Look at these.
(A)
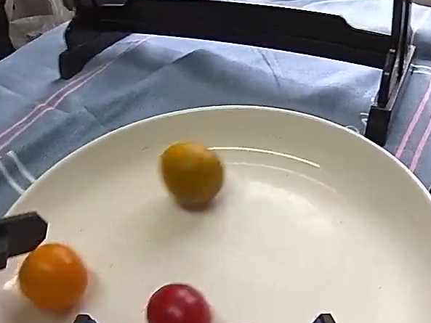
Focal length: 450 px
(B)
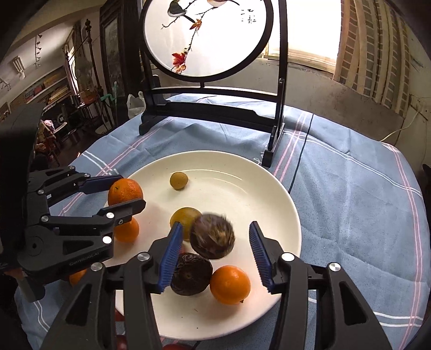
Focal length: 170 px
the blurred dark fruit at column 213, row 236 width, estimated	1.6 inches
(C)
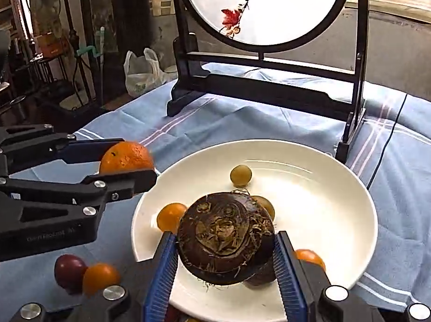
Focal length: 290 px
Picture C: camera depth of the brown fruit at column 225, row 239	4.4 inches
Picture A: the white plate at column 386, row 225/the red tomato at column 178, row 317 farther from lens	The white plate
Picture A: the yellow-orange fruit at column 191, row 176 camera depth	10.5 inches
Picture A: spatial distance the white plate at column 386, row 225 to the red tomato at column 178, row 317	5.0 inches
